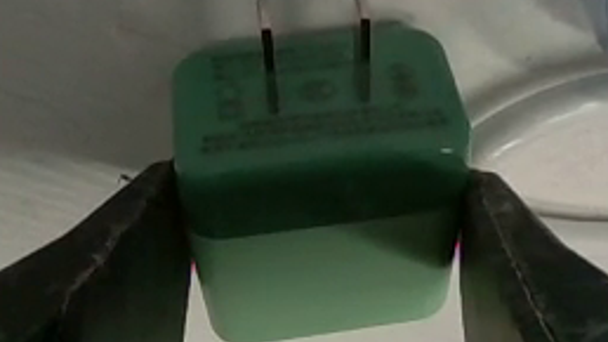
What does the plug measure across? about 4.0 centimetres
